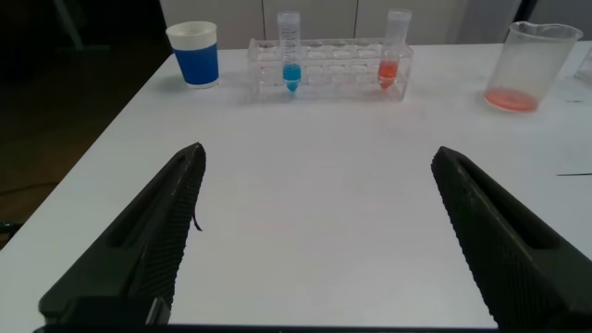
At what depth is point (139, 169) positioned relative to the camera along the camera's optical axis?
1.156 feet

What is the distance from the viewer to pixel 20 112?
2038 millimetres

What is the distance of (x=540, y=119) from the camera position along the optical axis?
41.3 centimetres

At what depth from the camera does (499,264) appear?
8.2 centimetres

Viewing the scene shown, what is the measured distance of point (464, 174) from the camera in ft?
0.33

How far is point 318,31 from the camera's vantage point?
131.3 centimetres

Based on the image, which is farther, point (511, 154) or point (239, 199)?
point (511, 154)

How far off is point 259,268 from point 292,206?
0.07 meters

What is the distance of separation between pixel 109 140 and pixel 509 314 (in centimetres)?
44.5

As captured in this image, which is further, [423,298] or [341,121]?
[341,121]

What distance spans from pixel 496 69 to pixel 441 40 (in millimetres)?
763

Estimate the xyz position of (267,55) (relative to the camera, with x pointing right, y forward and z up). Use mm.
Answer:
(-33, 440, 162)

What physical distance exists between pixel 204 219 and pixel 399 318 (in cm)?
19.0

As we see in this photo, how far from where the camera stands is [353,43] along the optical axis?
0.48m

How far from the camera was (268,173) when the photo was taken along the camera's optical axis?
34.1cm

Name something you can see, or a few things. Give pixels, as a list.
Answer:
- beaker [530, 64]

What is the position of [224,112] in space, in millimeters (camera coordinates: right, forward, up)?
(-99, 446, 79)

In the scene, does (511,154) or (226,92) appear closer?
(511,154)
